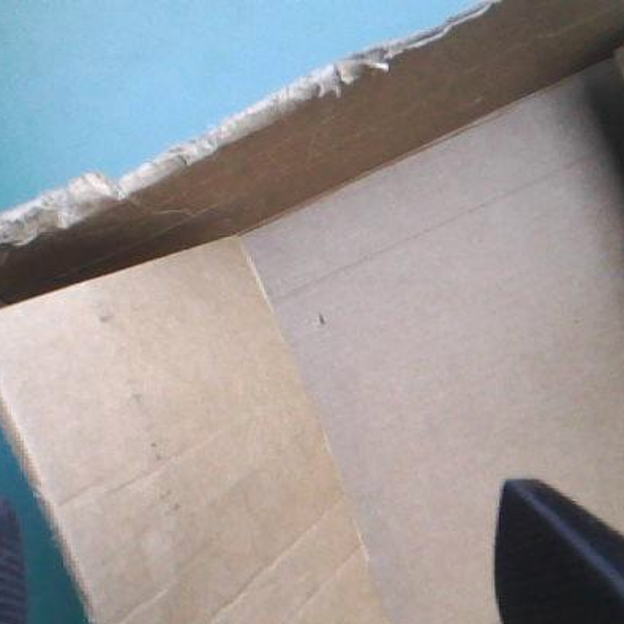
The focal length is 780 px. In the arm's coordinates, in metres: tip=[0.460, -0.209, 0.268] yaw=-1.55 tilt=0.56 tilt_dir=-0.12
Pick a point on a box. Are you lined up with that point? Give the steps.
Box: at (433, 277)
Spot straight below the gripper: (217, 512)
Offset right in the image ≈ 0.090 m
Offset up in the image ≈ 0.091 m
Image right, in the arm's axes = (cos(yaw), sin(yaw)) = (cos(-1.55), sin(-1.55)) = (0.021, -1.000)
Image up, in the arm's axes = (-sin(yaw), cos(yaw)) = (1.000, 0.021)
Move = offset right × image right + offset up × image up = 0.090 × (0.021, -1.000) + 0.091 × (1.000, 0.021) = (0.093, -0.088) m
Target = tip + move = (0.460, -0.209) + (0.093, -0.088) = (0.553, -0.297) m
Length of the move = √(0.093² + (-0.088)²) = 0.128 m
Lined up (within 0.02 m)? 0.128 ≥ 0.02, so no
